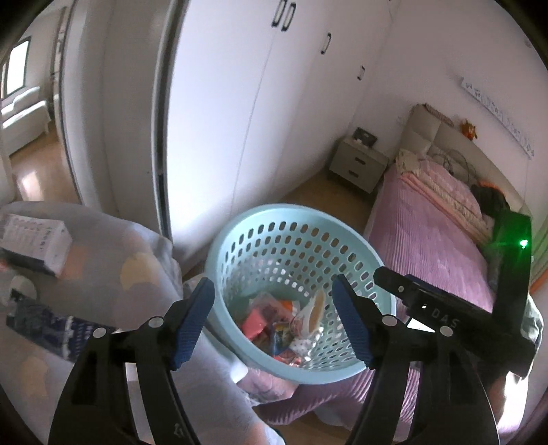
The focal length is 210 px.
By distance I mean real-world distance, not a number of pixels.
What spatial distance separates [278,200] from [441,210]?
1.17 metres

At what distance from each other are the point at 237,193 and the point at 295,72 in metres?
0.59

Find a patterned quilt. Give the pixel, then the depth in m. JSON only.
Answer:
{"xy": [113, 274], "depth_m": 0.156}

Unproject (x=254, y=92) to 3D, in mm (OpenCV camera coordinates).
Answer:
(-65, -438, 583)

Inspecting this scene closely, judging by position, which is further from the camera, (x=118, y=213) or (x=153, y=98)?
(x=118, y=213)

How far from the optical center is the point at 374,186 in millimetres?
1784

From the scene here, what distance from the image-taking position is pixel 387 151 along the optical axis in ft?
6.09

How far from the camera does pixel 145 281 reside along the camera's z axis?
0.17 m

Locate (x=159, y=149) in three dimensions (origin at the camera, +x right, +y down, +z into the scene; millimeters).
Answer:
(-287, -192, 445)

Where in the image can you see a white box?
(34, 243)

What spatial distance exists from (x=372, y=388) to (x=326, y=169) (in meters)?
2.18

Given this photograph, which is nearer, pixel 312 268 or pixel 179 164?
pixel 312 268

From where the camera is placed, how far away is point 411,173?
3.912ft

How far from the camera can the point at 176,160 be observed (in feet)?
1.59

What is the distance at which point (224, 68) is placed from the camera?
1.358 ft

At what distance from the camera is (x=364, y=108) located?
174.4 centimetres

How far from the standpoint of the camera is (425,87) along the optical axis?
1254 millimetres

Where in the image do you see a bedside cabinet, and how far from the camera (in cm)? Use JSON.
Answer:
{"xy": [356, 164], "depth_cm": 178.8}

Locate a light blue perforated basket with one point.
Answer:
[240, 236]

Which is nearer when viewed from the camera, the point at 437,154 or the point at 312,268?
the point at 312,268

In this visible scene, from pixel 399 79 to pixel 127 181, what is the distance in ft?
7.43
